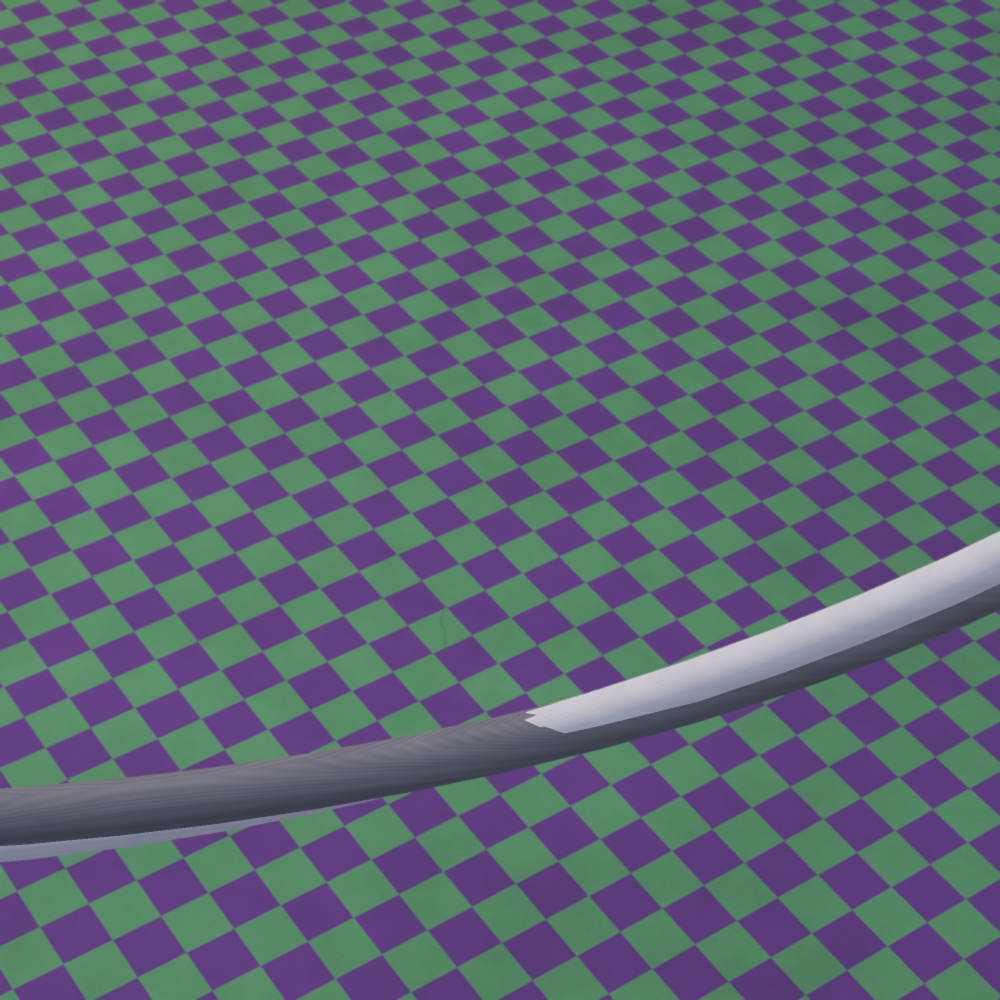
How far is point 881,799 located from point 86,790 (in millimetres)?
380

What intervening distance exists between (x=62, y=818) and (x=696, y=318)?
22.43 inches

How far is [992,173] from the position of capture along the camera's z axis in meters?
1.08

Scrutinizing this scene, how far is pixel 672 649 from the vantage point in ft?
2.69

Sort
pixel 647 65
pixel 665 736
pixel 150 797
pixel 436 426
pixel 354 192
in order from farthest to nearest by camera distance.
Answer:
pixel 647 65 > pixel 354 192 > pixel 436 426 > pixel 665 736 > pixel 150 797

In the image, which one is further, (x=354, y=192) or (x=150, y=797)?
(x=354, y=192)

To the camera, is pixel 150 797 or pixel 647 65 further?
pixel 647 65

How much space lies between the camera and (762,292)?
1.00 m

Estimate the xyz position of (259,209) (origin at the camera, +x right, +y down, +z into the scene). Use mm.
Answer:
(-116, -140, 1037)

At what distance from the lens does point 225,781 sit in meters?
0.47

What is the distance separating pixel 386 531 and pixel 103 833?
1.337ft

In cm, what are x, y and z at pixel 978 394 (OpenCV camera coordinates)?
(21.0, -4.6, 94.4)

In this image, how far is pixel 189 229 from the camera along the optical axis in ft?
3.35

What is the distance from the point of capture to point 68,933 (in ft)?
2.35

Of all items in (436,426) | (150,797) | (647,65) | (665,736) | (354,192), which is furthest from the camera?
(647,65)

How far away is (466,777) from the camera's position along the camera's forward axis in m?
0.47

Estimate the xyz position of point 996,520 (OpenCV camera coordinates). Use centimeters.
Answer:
(20.4, 0.8, 88.2)

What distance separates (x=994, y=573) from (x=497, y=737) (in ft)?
0.37

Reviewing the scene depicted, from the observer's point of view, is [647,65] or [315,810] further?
[647,65]

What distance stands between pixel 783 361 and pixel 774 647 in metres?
0.50

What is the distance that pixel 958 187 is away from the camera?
1067 millimetres

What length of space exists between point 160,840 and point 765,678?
0.14 m

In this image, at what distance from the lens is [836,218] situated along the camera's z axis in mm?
1043
